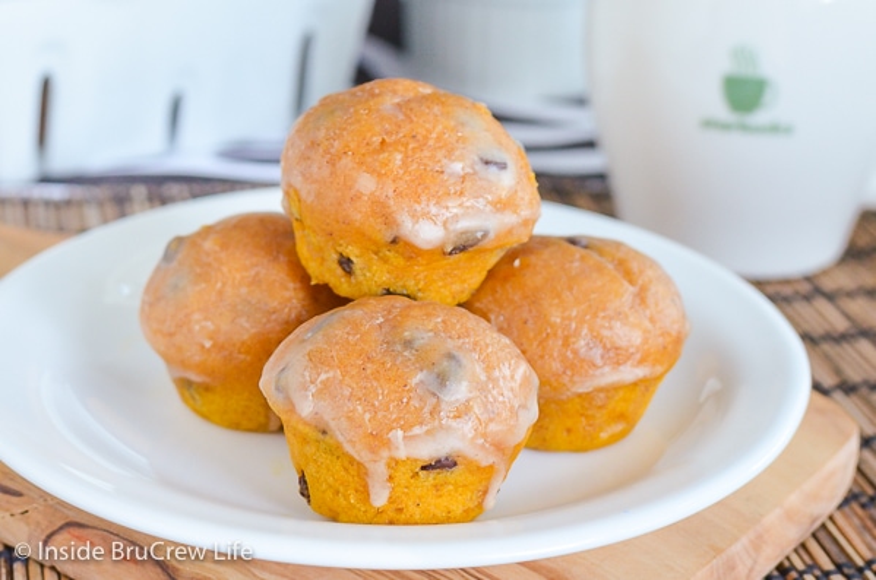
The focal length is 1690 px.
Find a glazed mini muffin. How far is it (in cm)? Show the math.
Pixel: (399, 411)
Endpoints: (265, 393), (531, 422)
Apparent size = √((531 − 265)² + (422 − 393)²) = 268 px
Actual size ≈ 4.8 cm
Depth = focal length × actual size ÷ apparent size = 1690 × 4.8 ÷ 268 = 30.3 cm
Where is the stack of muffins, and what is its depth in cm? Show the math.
Pixel: (408, 311)
Endpoints: (154, 276), (680, 351)
Apparent size = √((680 − 154)² + (351 − 276)²) = 531 px
Actual size ≈ 10.1 cm
Depth = focal length × actual size ÷ apparent size = 1690 × 10.1 ÷ 531 = 32.1 cm
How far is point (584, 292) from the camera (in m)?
0.336
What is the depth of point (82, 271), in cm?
39.1
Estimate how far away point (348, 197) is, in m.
0.315
